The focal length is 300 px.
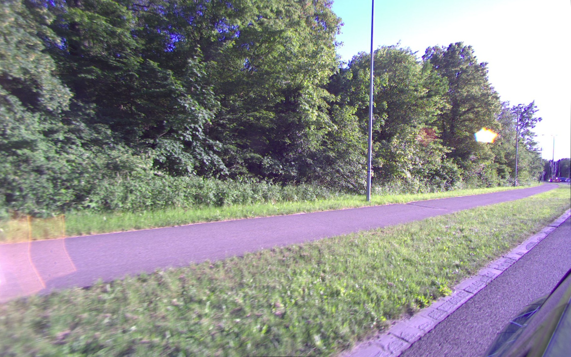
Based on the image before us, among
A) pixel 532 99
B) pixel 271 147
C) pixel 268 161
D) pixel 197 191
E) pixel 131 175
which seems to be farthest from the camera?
pixel 532 99

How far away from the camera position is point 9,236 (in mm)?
5402

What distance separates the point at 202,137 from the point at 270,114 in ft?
16.9

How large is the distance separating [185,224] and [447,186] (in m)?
21.4

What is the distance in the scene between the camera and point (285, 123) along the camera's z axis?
42.5ft

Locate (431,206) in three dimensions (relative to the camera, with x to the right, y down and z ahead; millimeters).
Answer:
(6727, 1360, 13244)

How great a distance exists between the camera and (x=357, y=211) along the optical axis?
10.8m

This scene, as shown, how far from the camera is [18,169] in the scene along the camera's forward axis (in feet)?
22.6

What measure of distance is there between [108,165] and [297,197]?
21.0ft

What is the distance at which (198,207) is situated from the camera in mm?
9123

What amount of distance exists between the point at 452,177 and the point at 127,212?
22.4 metres

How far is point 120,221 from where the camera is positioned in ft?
22.2

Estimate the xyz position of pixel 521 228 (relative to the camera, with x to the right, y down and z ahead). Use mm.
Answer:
(6655, 1409, 8190)

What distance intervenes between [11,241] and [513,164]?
4846cm

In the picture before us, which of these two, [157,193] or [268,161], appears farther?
[268,161]

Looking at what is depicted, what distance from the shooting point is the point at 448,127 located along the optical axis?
1338 inches

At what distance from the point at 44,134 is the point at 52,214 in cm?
343

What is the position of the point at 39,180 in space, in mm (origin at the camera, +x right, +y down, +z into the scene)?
(-5633, 124, 6881)

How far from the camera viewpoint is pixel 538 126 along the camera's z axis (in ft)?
190

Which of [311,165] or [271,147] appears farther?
[271,147]

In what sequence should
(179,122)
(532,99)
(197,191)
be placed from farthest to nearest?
(532,99) > (179,122) > (197,191)

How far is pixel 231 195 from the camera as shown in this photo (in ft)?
32.1

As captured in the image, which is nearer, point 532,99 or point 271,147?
point 271,147
